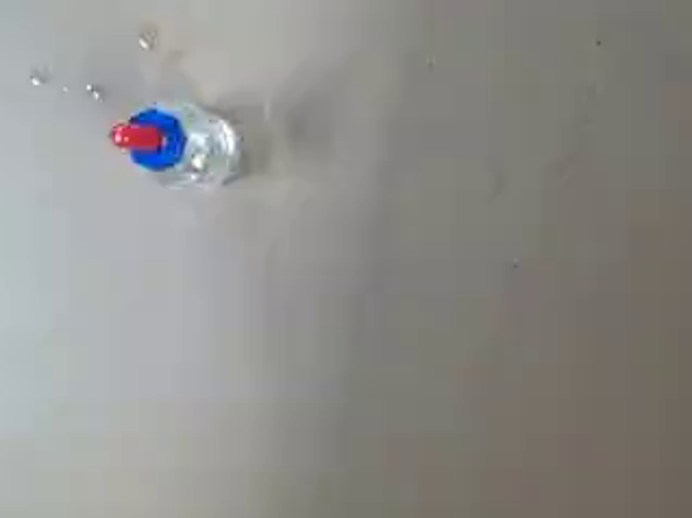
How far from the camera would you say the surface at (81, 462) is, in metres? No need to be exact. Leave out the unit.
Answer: 0.65
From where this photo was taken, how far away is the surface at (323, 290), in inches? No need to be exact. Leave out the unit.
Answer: 24
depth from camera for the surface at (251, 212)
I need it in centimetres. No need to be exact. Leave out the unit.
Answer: 62
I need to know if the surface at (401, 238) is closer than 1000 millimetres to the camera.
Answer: yes
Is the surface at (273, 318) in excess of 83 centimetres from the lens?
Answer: no
